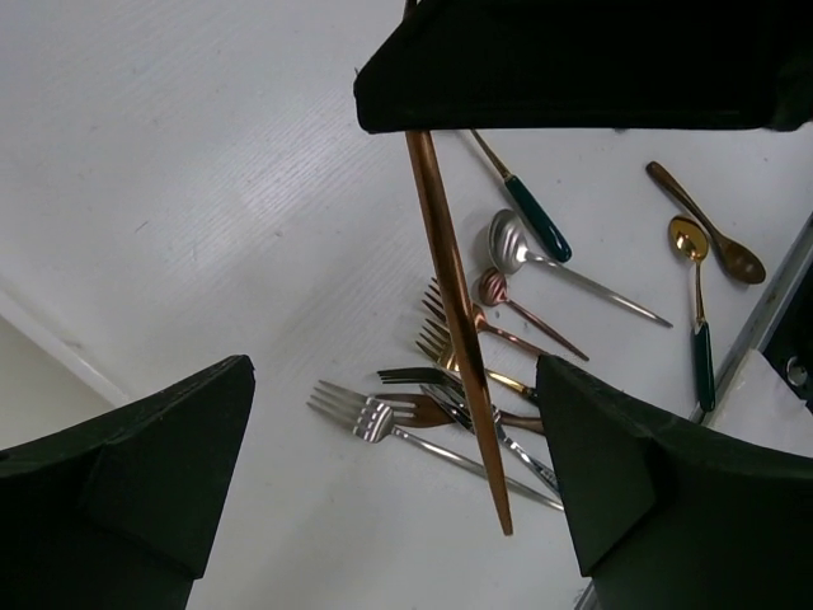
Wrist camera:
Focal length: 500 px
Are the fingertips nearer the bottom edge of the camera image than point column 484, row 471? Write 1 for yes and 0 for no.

0.

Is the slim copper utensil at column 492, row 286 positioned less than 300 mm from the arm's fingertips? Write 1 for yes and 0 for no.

1

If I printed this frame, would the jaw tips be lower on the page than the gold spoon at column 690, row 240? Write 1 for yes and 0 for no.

1.

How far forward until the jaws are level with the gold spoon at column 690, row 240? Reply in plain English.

I'd say 257 mm.

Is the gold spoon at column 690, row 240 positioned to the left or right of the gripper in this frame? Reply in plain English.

Confirmed: right.

